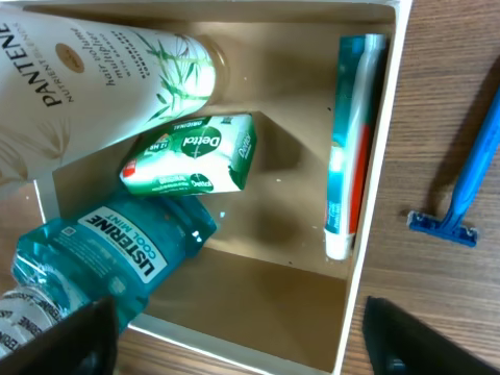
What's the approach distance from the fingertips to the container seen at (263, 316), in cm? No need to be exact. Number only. 10
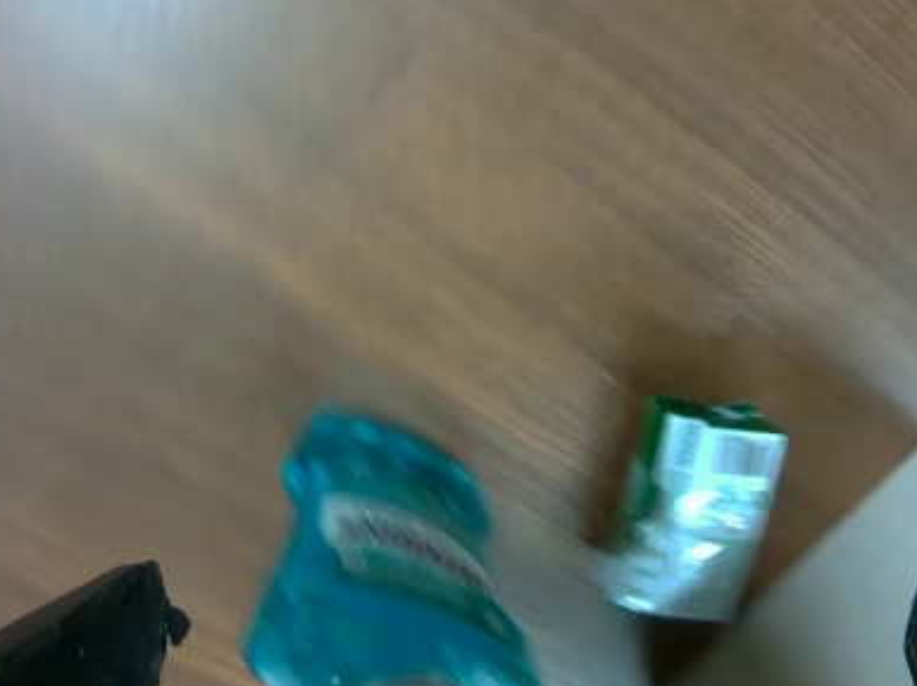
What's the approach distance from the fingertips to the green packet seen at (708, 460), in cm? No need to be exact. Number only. 18
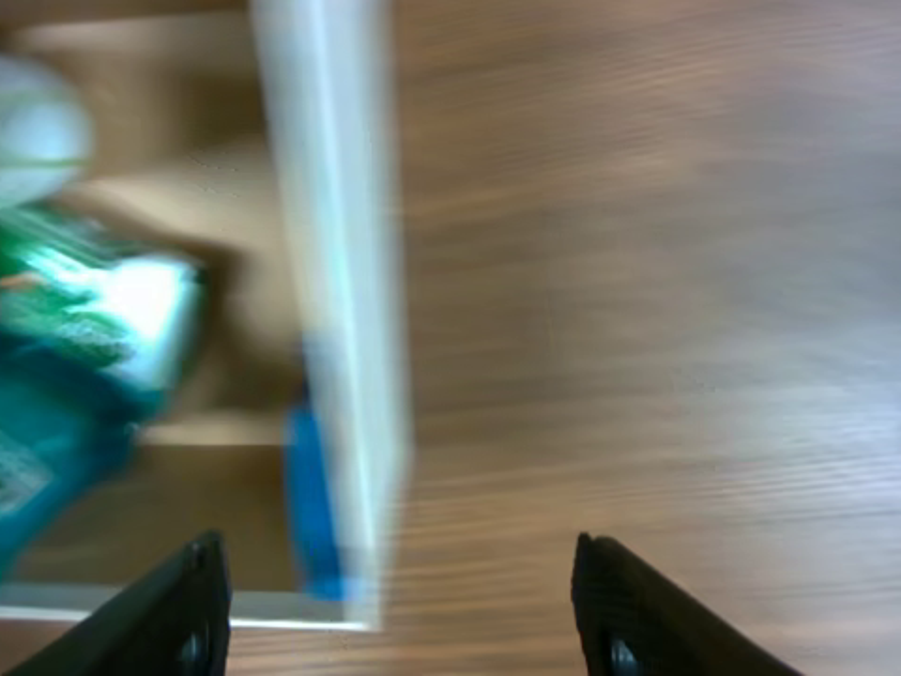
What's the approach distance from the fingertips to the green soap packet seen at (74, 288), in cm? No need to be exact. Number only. 15
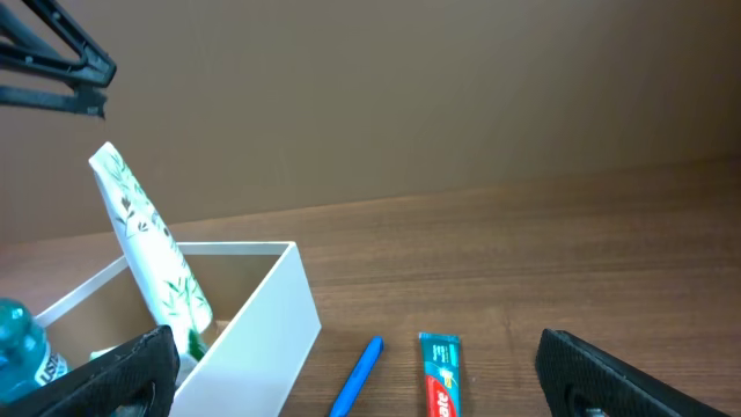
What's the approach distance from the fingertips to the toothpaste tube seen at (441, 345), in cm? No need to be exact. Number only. 17
